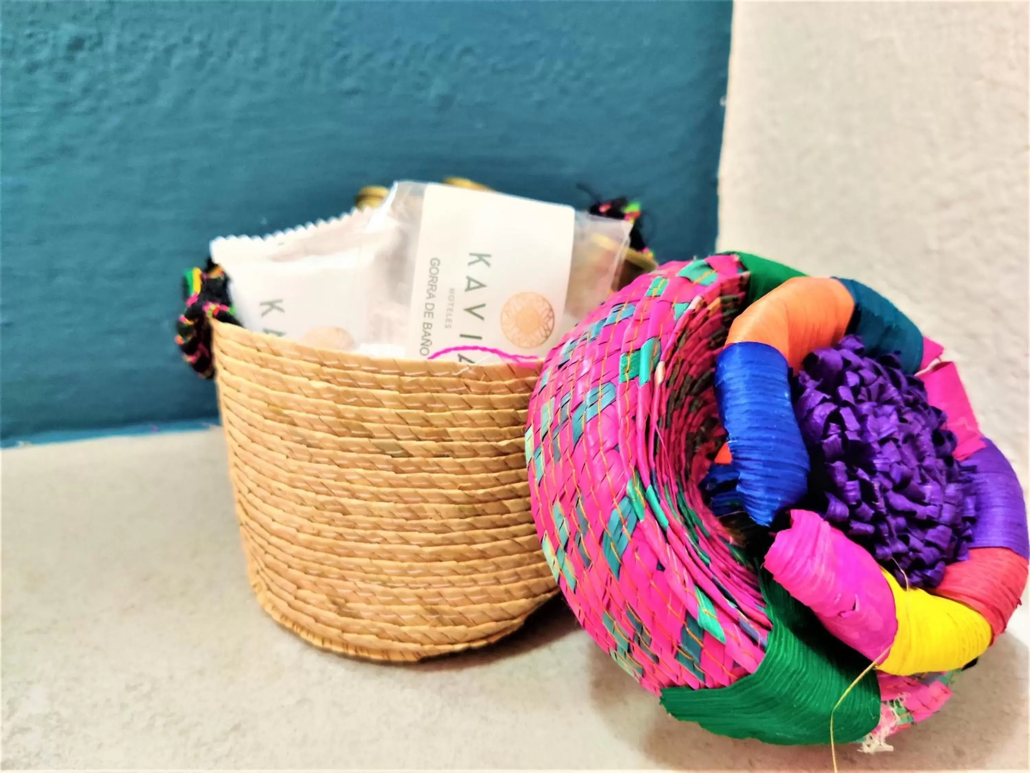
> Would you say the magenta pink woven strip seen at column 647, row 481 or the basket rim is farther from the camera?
the basket rim
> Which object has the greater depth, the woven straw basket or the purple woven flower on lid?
the woven straw basket
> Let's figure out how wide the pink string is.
~0.2 cm
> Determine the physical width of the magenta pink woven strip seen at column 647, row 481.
~4.7 cm
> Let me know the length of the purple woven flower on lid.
~7.1 cm
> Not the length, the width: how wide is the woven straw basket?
~13.5 cm
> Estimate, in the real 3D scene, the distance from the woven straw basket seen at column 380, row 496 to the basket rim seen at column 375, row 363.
~4.5 cm
